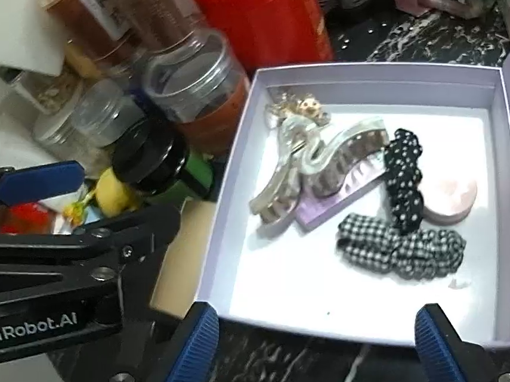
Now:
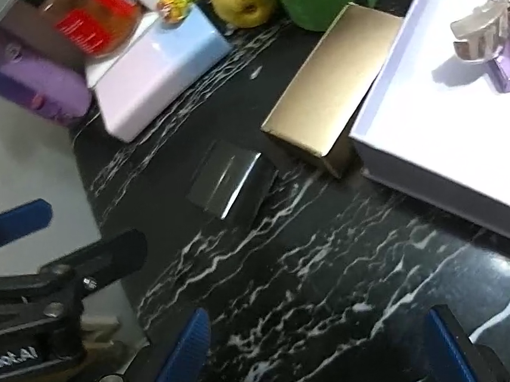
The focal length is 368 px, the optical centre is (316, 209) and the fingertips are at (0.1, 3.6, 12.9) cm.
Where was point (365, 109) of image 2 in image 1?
[200, 288]
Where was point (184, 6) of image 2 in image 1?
[81, 213]
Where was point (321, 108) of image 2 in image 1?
[182, 286]
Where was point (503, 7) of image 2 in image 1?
[284, 174]
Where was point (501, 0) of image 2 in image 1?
[283, 169]
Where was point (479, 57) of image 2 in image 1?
[277, 217]
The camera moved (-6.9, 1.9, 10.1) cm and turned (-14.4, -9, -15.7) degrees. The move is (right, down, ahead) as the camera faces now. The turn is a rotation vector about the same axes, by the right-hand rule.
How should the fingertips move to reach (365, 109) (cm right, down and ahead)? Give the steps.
In image 1: (200, 288)
Lens distortion: too large to triangulate
Depth by eye ≈ 16.5 cm
Right of the camera = (x − centre x) × depth ÷ focal length = (365 − 316) × 16.5 ÷ 368 = 2.2 cm
Down from the camera = (y − centre y) × depth ÷ focal length = (109 − 209) × 16.5 ÷ 368 = -4.5 cm
Offset = (right, down, depth) − fingertips = (2.2, -4.5, 16.5) − (0.1, 3.6, 12.9) = (2.1, -8.1, 3.6) cm
Would closing now pinch that exact spot? no
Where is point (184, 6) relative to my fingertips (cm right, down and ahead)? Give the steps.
In image 1: (81, 213)
Lens distortion: too large to triangulate
Depth by eye ≈ 24.1 cm
Right of the camera ≈ -10.3 cm
Down from the camera ≈ -15.8 cm
Offset = (right, down, depth) − fingertips = (-10.3, -15.8, 24.1) − (0.1, 3.6, 12.9) = (-10.4, -19.4, 11.2) cm
Would closing now pinch that exact spot? no
